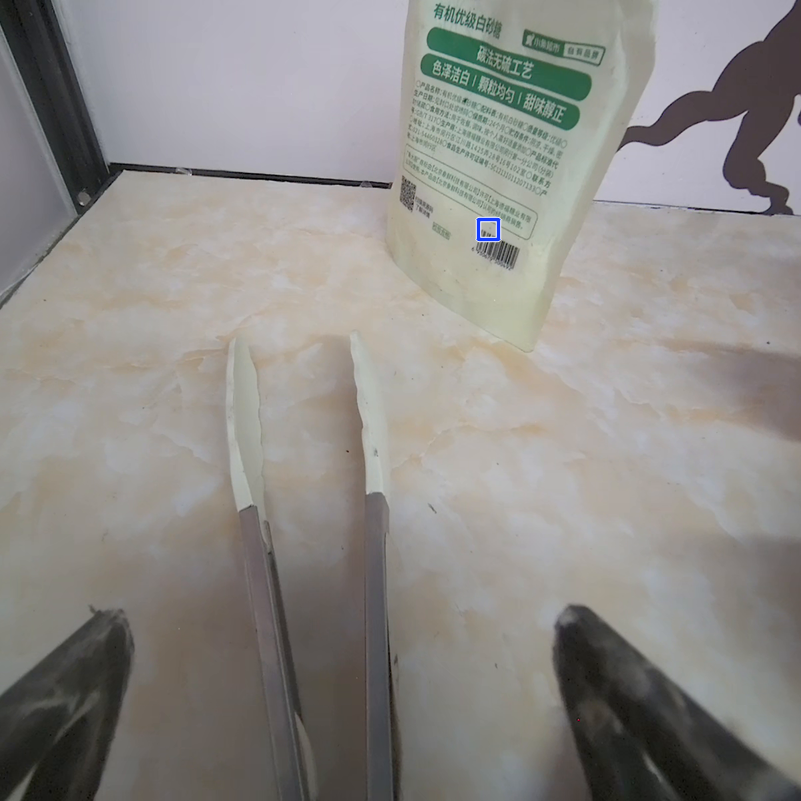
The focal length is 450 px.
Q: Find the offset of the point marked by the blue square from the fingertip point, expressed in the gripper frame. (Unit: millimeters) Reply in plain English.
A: Go 83 mm to the right, 48 mm up and 184 mm forward.
